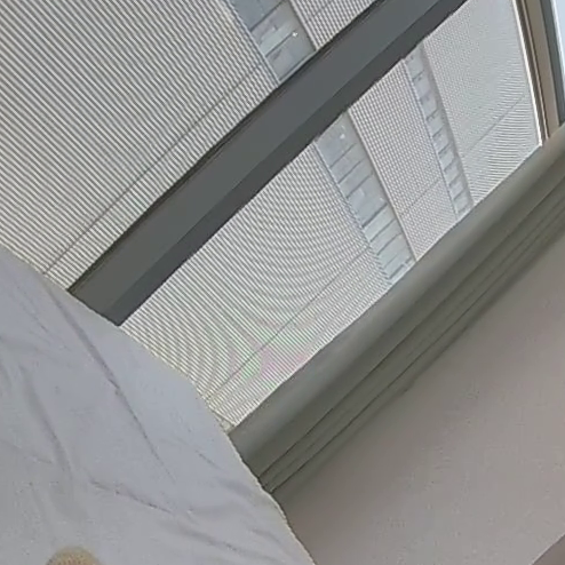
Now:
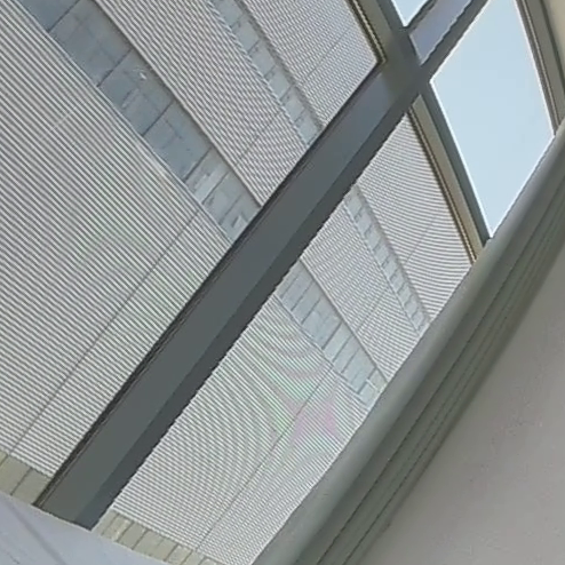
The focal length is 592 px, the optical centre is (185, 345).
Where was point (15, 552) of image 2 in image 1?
[42, 319]
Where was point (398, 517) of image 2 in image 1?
[420, 381]
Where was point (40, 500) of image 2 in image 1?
[69, 291]
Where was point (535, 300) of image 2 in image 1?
out of view
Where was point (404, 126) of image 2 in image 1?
out of view
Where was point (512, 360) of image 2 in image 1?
out of view
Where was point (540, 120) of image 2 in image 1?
out of view
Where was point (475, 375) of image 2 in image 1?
[524, 256]
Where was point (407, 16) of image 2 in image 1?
out of view
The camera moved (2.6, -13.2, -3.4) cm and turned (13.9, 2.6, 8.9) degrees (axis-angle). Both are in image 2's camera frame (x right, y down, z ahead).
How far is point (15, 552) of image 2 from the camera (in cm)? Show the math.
In image 1: (42, 319)
Lens distortion: too large to triangulate
Depth ≈ 98.3 cm
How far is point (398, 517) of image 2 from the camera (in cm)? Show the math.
In image 1: (420, 381)
Lens distortion: too large to triangulate
Depth ≈ 209.0 cm
